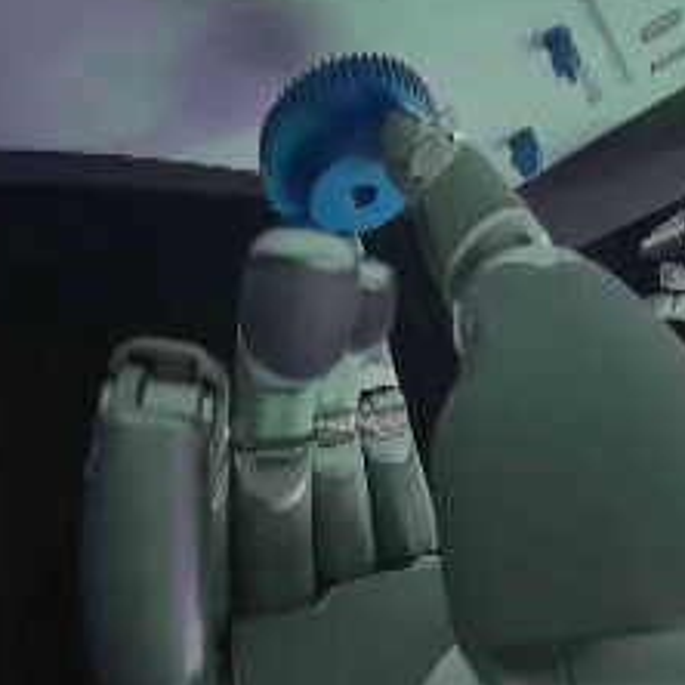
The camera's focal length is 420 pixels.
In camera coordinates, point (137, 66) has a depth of 12.7cm.
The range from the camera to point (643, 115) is 23.6cm.
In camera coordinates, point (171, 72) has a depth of 13.5cm.
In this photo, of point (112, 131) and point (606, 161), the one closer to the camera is point (112, 131).
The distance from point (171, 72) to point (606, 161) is 34.7cm.
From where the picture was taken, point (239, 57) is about 13.8cm away.
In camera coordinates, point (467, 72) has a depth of 17.3cm.
